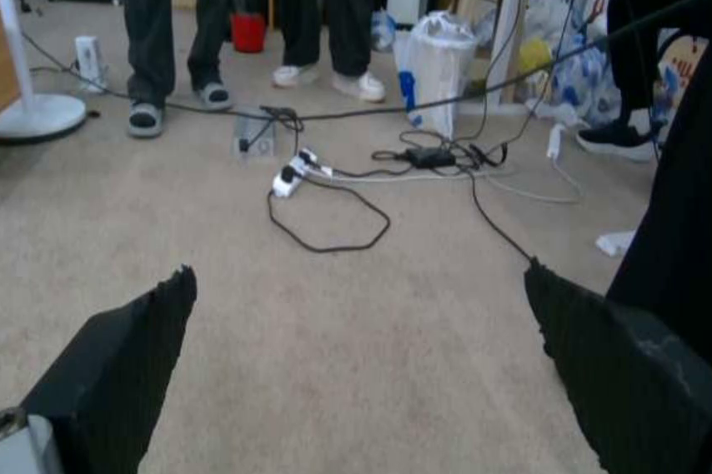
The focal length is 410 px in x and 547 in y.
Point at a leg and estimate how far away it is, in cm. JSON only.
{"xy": [152, 57], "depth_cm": 141.2}
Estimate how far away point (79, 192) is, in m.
1.09
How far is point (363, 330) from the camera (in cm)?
78.9
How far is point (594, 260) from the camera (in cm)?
103.3
